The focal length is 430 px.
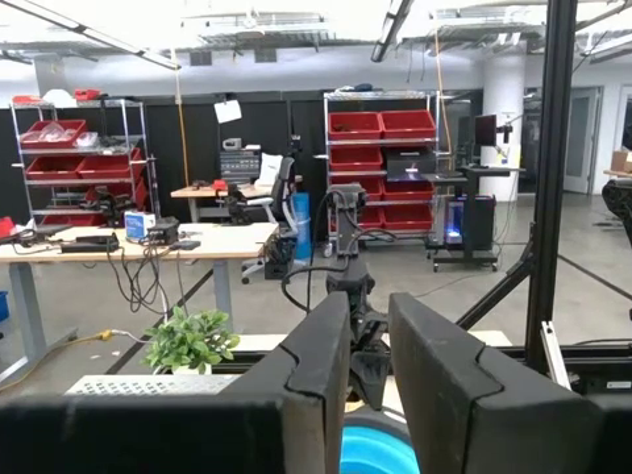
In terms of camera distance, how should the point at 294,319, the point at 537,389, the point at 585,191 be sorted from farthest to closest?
the point at 585,191 > the point at 294,319 > the point at 537,389

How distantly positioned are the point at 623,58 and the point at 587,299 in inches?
138.43

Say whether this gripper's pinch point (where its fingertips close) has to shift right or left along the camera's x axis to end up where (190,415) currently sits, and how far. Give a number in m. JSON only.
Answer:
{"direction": "left", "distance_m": 0.024}

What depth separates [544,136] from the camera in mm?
724

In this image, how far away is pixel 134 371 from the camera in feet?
8.457

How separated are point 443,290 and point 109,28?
413.9cm

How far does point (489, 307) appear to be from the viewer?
31.12 inches

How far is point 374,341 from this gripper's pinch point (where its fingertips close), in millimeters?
529

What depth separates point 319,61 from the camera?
501.6 cm

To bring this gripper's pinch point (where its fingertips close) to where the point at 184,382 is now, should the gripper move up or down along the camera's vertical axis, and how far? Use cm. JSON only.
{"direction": "down", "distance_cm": 22.4}

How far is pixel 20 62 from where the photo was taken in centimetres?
510.1

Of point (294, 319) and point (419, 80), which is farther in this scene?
point (419, 80)

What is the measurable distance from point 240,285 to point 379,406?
3403mm

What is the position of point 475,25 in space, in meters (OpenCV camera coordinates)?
(1.746, -2.301, 4.569)

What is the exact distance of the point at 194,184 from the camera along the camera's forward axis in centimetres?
489.0

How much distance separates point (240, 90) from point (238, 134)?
0.643 meters

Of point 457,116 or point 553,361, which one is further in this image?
point 457,116

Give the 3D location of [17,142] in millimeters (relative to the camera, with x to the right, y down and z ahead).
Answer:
(-3174, -1004, 4633)

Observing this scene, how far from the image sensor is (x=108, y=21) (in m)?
4.234

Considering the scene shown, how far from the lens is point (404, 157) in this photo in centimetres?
449.3

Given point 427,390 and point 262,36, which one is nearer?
point 427,390

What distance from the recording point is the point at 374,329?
0.608m

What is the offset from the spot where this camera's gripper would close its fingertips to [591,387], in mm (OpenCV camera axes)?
(515, 269, 678)

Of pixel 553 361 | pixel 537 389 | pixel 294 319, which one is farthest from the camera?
pixel 294 319

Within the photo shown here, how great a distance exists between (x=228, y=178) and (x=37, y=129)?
2.075m

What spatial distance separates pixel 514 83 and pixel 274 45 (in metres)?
2.779

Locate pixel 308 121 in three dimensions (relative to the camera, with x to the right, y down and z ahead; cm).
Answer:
(-7.2, -125.3, 465.9)
